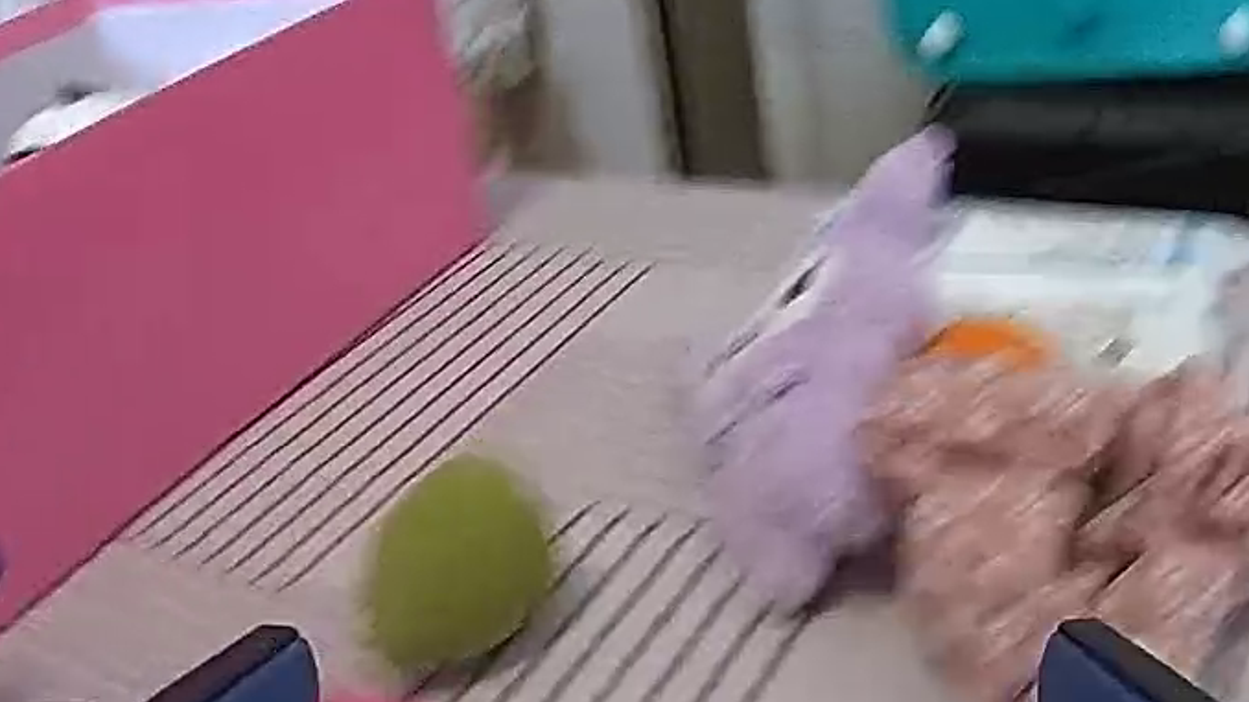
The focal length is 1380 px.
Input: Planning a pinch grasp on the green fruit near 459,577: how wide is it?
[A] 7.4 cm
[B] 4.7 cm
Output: B
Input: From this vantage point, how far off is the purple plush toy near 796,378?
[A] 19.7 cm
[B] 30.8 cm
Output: B
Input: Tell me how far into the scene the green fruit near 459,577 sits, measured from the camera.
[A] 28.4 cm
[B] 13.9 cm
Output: A
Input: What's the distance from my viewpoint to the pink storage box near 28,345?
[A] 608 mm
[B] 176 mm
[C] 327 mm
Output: C
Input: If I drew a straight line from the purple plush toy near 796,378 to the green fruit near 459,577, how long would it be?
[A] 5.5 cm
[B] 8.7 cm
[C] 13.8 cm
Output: B
